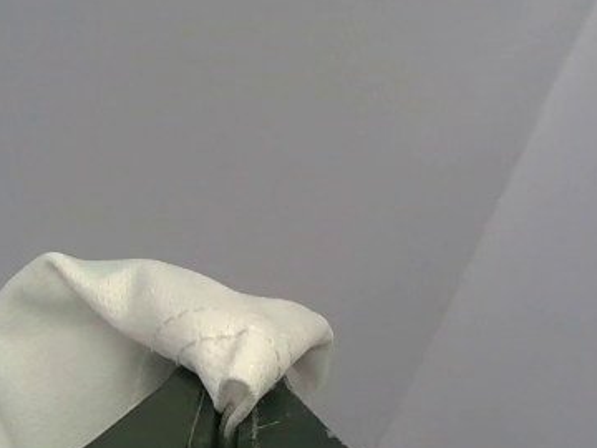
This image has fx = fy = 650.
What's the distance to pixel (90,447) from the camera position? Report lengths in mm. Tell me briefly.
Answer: Along the camera's viewing axis, pixel (90,447) is 82 millimetres out.
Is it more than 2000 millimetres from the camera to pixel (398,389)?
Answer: no
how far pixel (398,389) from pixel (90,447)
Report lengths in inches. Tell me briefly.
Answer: The vector from pixel (398,389) to pixel (90,447) has a length of 35.4 inches.
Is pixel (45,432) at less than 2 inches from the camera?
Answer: no
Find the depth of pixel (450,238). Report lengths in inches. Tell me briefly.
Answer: Pixel (450,238) is at a depth of 32.6 inches.
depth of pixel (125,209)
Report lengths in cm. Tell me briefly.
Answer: The depth of pixel (125,209) is 51.8 centimetres.
